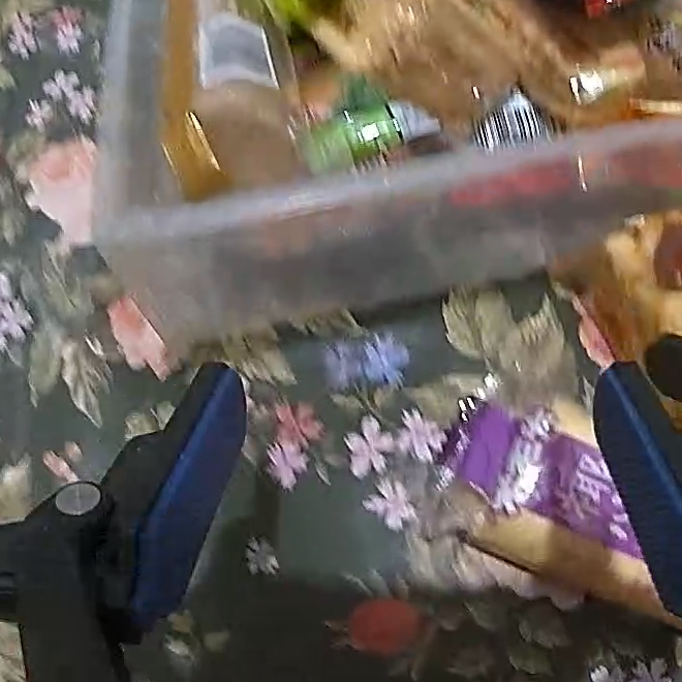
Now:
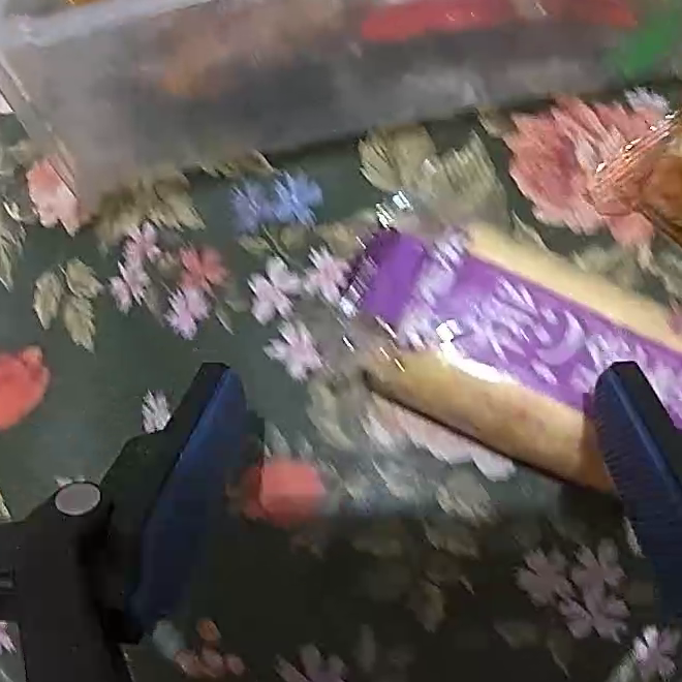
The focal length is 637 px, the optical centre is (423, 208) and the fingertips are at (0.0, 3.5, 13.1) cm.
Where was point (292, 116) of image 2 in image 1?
[378, 276]
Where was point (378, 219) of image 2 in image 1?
[471, 395]
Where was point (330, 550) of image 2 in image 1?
[425, 675]
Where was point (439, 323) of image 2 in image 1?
[529, 492]
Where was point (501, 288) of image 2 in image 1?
[584, 462]
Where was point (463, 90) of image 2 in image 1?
[535, 251]
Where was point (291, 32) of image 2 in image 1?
[390, 213]
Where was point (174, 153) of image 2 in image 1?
[264, 309]
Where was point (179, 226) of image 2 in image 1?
[271, 380]
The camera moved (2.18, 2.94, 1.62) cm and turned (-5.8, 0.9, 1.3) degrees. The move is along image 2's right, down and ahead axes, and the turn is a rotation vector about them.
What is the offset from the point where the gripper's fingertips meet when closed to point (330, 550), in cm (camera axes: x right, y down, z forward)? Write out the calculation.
Match in image 1: (425, 675)
Lens distortion: too large to triangulate
Estimated depth ≈ 12.7 cm
Right of the camera ≈ -2.1 cm
Down from the camera ≈ 7.7 cm
Offset = (right, down, depth) − fingertips = (-2.1, 7.7, 12.7) − (0.0, 3.5, 13.1) = (-2.1, 4.2, -0.4) cm
Would closing now pinch that exact spot? no
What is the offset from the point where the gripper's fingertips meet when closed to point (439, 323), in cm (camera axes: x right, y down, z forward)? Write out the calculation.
Match in image 1: (529, 492)
Lens distortion: too large to triangulate
Estimated depth ≈ 13.2 cm
Right of the camera = (x − centre x) × depth / focal length = (439 − 423) × 13.2 / 637 = 0.3 cm
Down from the camera = (y − centre y) × depth / focal length = (323 − 208) × 13.2 / 637 = 2.4 cm
Offset = (right, down, depth) − fingertips = (0.3, 2.4, 13.2) − (0.0, 3.5, 13.1) = (0.3, -1.1, 0.1) cm
Would closing now pinch that exact spot? yes
